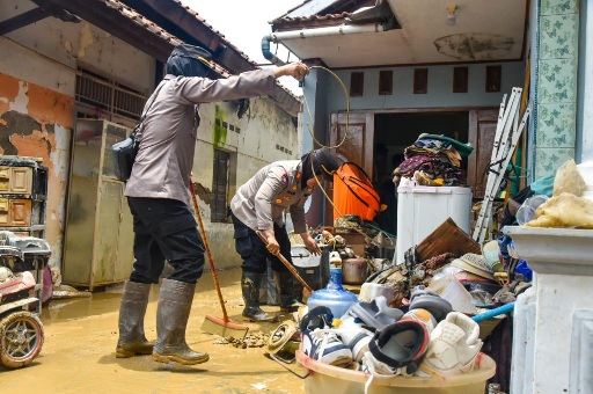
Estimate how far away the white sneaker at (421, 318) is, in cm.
176.5
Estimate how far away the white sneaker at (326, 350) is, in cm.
181.4
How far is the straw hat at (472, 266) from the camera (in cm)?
409.8
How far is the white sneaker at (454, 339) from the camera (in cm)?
162.3
